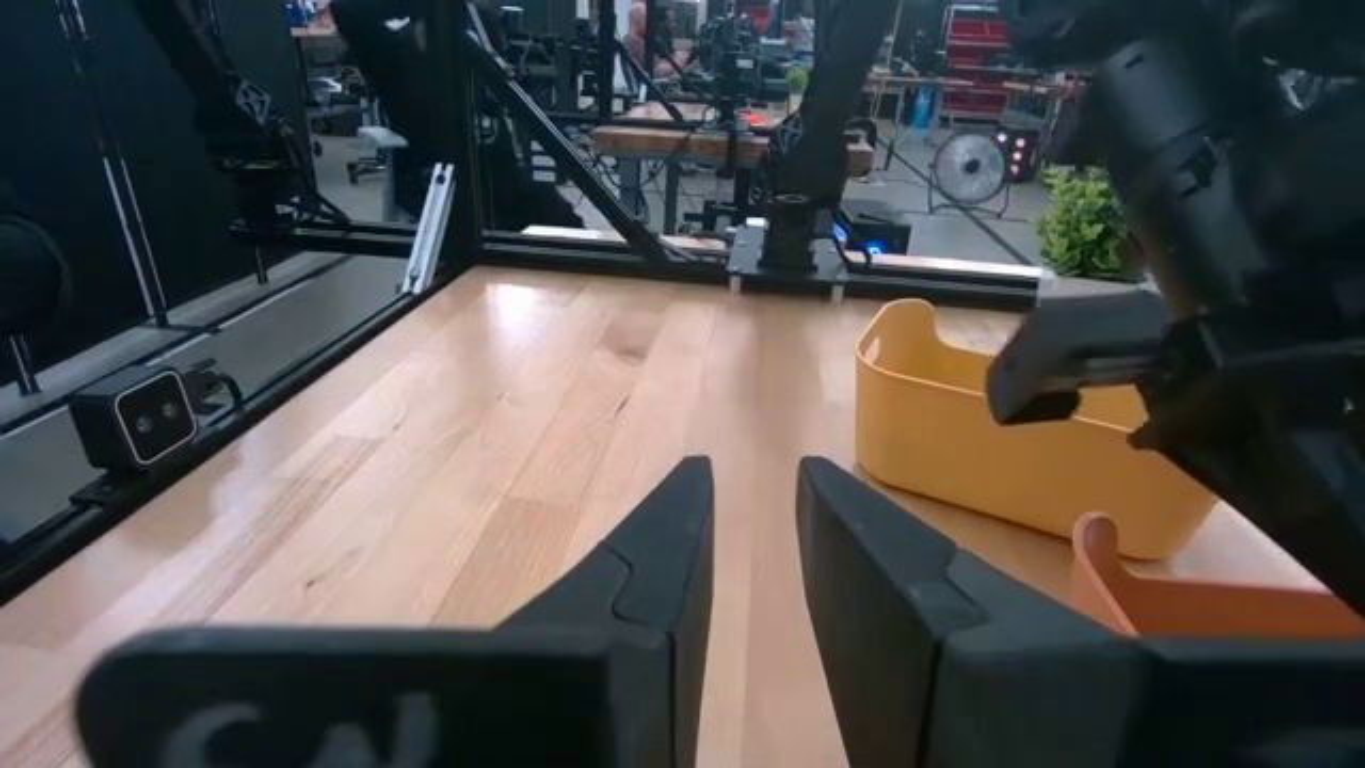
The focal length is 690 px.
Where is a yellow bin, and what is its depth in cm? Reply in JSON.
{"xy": [1039, 472], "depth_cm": 39.8}
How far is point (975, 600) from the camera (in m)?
0.063
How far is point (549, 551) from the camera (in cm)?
35.9
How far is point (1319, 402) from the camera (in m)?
0.188
